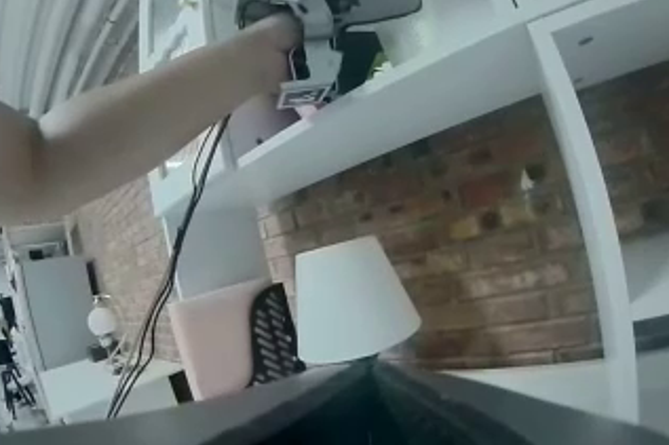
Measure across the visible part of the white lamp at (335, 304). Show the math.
Real size ≈ 17.1 cm
Edges: (297, 315), (401, 287)
Size in the image = sqrt((401 - 297)^2 + (315 - 287)^2) = 108 px
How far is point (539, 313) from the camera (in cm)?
52.2
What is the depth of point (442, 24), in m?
0.495
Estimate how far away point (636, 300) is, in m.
0.220
